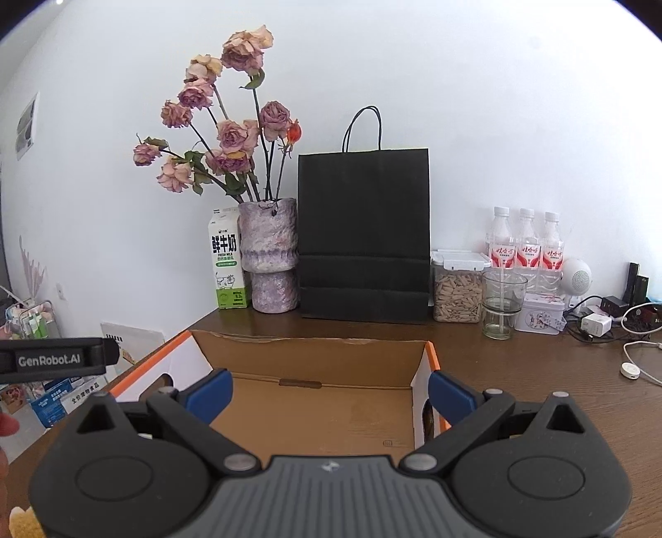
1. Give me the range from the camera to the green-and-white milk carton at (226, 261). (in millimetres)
roughly 686 mm
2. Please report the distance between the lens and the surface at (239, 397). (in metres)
roughly 0.386 m
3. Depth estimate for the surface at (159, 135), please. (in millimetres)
roughly 730 mm
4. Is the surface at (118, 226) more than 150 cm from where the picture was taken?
no
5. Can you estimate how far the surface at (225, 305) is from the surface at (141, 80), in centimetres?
roughly 83.0 cm
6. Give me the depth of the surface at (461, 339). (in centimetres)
roughly 51.6 cm
